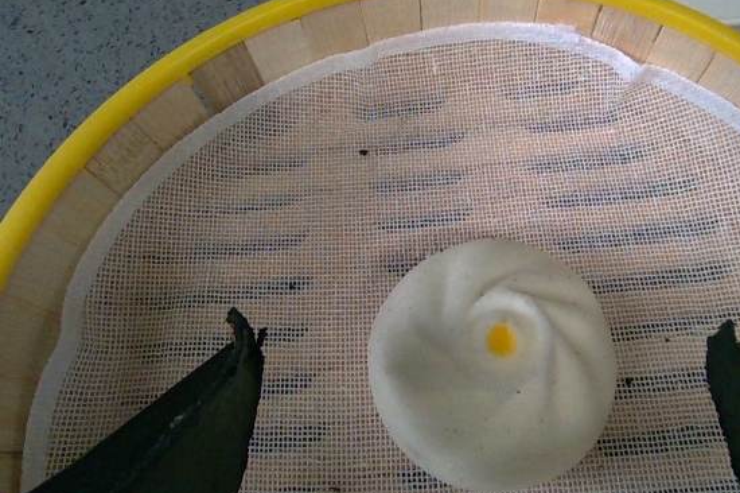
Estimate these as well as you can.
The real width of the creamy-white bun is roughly 5.4cm.
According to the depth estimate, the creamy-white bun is 10.6cm from the camera.
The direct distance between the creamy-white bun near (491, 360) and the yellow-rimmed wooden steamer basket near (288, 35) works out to 10.5cm.
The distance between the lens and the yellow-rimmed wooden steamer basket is 15.0cm.
